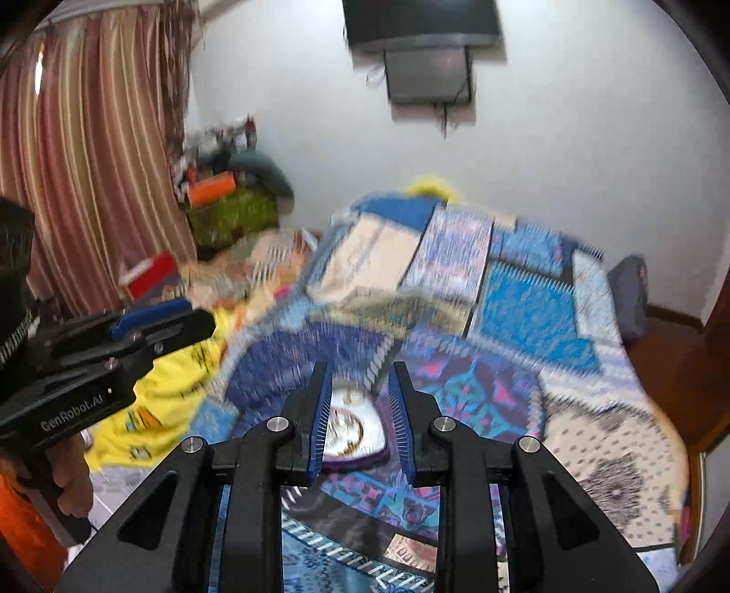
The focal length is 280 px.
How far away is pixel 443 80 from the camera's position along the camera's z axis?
92.3 centimetres

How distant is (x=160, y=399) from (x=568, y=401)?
0.66 m

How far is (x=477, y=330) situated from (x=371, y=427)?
24.5 cm

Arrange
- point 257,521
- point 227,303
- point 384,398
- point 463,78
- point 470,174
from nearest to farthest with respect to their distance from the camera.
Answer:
point 257,521
point 384,398
point 227,303
point 463,78
point 470,174

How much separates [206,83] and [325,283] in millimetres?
2055

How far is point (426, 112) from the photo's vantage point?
3.640ft

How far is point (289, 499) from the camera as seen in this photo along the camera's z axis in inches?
8.59

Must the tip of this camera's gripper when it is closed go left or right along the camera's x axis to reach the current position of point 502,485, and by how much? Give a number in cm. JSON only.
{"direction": "right", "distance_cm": 4.2}

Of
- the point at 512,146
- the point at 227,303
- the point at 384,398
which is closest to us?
the point at 384,398

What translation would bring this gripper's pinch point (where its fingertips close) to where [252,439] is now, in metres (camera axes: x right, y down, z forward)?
(-0.030, 0.003, -0.060)

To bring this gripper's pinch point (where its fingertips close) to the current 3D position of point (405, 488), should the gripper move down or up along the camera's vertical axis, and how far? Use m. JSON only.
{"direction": "down", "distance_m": 0.146}

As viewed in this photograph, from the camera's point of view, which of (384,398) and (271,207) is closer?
(384,398)

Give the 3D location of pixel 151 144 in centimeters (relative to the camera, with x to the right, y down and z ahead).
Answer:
(-133.6, -102.4, 126.0)

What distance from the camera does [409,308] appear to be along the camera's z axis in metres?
0.46

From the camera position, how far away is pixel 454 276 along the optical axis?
0.59 meters

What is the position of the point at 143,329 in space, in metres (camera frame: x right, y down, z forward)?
(-0.103, 0.014, 0.107)

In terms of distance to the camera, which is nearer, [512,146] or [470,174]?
[512,146]

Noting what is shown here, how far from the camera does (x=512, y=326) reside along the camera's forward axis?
462mm

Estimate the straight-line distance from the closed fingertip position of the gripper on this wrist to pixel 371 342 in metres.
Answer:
0.23

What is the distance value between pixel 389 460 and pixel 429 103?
1416 millimetres

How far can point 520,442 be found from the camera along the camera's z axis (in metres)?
0.06

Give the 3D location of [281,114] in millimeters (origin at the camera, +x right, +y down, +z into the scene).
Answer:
(-453, -1138, 1395)

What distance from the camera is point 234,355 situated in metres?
0.41

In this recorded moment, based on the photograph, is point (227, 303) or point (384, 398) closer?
point (384, 398)

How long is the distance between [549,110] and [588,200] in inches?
18.62

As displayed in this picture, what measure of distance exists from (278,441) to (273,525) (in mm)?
28

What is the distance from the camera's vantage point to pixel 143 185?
4.286 feet
